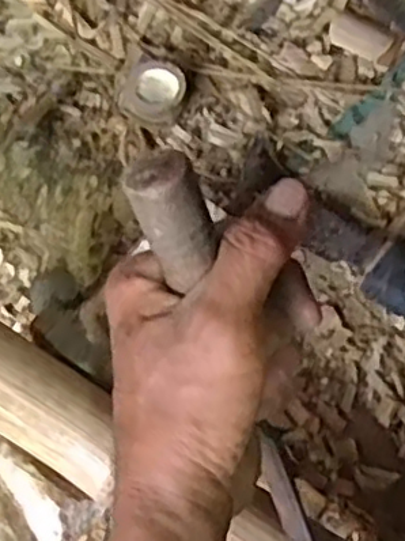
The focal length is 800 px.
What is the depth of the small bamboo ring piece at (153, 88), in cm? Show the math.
Edges: (119, 92), (186, 92)
Physical size ~ 5.1 cm
Size in the image = 186 - 119 = 67 px
Distance = focal length * physical size / size in the image = 800 * 5.1 / 67 = 60.9 cm
